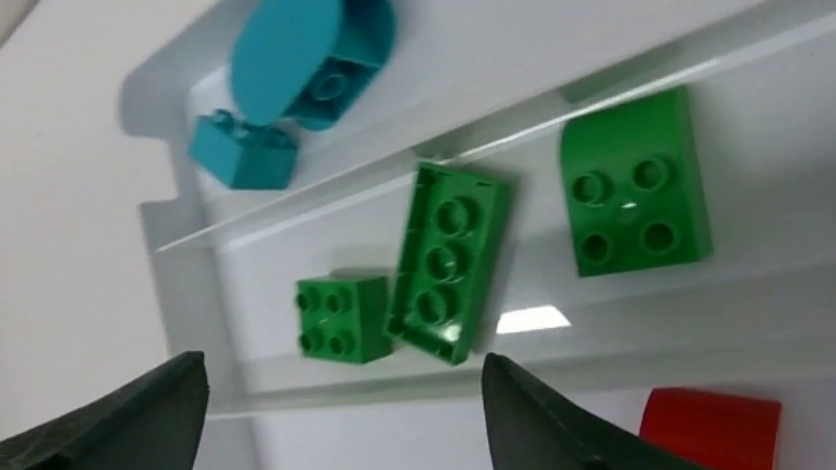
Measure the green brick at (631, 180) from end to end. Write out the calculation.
True span ≈ 4.4 cm
Endpoints: (619, 106), (646, 268)
Span in the image = √((646 − 619)² + (268 − 106)²) = 164 px
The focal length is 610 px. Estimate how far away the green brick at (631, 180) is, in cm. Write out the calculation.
Distance = focal length × true span / span in the image = 610 × 4.4 / 164 = 16.4 cm
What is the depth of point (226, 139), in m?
0.241
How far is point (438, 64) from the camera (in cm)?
21.1
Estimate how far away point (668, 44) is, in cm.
15.2
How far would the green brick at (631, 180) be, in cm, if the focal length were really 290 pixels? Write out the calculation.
Distance = focal length × true span / span in the image = 290 × 4.4 / 164 = 7.8 cm
